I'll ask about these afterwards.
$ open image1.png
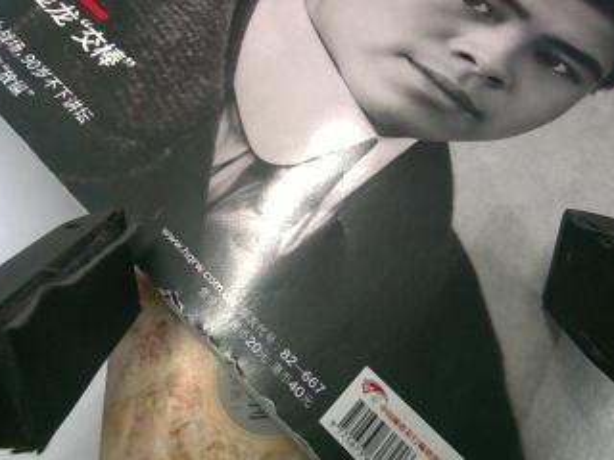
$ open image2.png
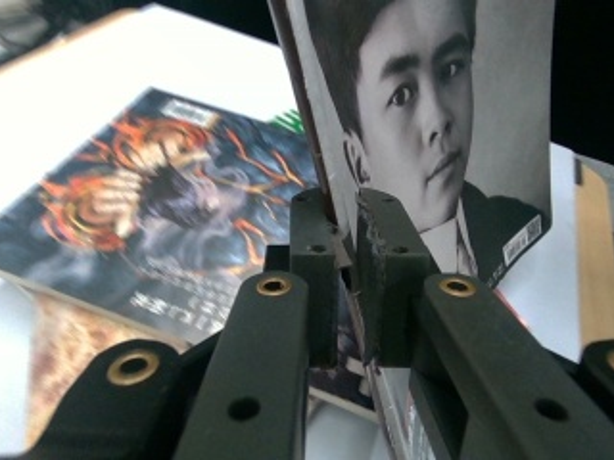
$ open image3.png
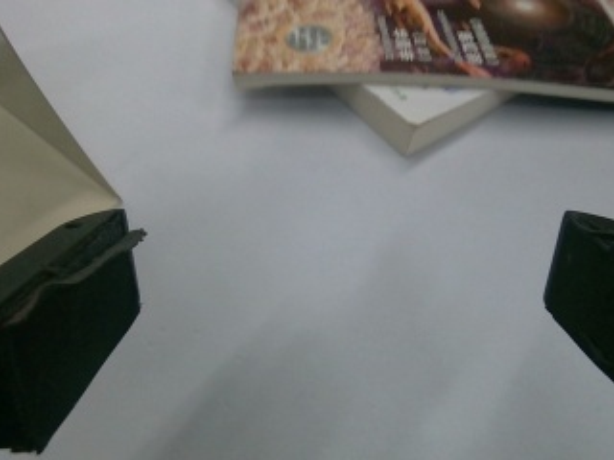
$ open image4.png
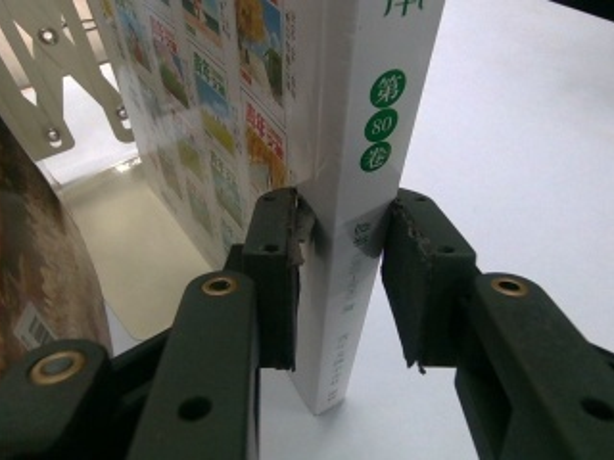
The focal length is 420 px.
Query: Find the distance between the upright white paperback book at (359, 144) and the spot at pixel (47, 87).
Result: 23.7 cm
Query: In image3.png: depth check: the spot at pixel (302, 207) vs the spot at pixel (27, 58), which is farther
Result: the spot at pixel (27, 58)
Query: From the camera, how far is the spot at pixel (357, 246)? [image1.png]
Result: 8.8 cm
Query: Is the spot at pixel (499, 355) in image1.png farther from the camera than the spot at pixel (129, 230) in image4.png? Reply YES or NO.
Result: NO
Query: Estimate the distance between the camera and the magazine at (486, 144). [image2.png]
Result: 20.1 cm
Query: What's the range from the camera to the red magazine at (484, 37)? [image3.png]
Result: 20.9 cm
